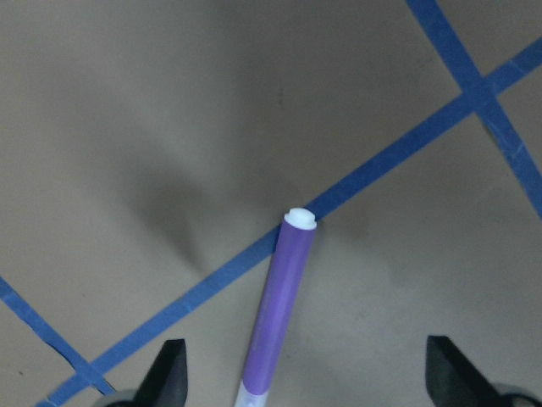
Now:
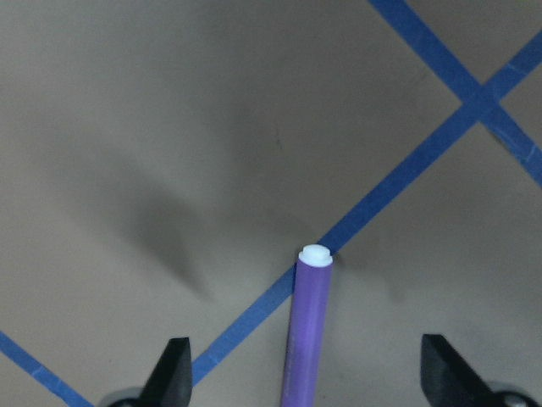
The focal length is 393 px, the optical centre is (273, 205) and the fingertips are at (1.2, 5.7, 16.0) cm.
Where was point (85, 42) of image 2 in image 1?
out of view
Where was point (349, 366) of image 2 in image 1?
[316, 330]
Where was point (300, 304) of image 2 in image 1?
[280, 263]
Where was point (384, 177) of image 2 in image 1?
[377, 152]
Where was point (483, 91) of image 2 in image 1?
[484, 83]
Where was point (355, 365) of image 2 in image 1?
[322, 329]
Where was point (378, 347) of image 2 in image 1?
[347, 315]
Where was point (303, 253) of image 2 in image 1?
[289, 214]
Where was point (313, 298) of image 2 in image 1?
[293, 259]
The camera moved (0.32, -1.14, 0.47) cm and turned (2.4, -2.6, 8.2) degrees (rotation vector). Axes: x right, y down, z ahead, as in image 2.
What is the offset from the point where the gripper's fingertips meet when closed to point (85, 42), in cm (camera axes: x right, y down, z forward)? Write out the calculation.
In image 1: out of view, so can't triangulate
Depth by eye ≈ 16.5 cm
Right of the camera = (x - centre x) · depth / focal length = (85 - 273) · 16.5 / 393 = -7.9 cm
Down from the camera = (y - centre y) · depth / focal length = (42 - 205) · 16.5 / 393 = -6.8 cm
From the fingertips = (right, down, depth) - fingertips = (-7.9, -6.8, 16.5) - (1.2, 5.7, 16.0) = (-9.1, -12.5, 0.5) cm
Between the fingers? no
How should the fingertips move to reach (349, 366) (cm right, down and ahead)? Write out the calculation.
In image 1: (316, 330)
Lens distortion: small
With the camera's turn undone = (316, 330) rotated by (-2.4, 2.6, -8.2) degrees = (354, 340)
Parallax in y = 340 - 366 = -26 px
Pixels from centre = 340 - 205 = 135 px
Depth = (focal length · move down - pixels from centre · move ahead) / parallax = (393 · (-1.14) - 135 · 0.47) / (-26) = (-448.02 - 63.45) / (-26) = -511.47 / (-26) = 19.7 cm
Right of the camera = (x - centre x) · depth / focal length = (349 - 273) · 19.7 / 393 = 3.8 cm
Down from the camera = (y - centre y) · depth / focal length = (366 - 205) · 19.7 / 393 = 8.1 cm
From the fingertips = (right, down, depth) - fingertips = (3.8, 8.1, 19.7) - (1.2, 5.7, 16.0) = (2.6, 2.4, 3.7) cm
Between the fingers? no
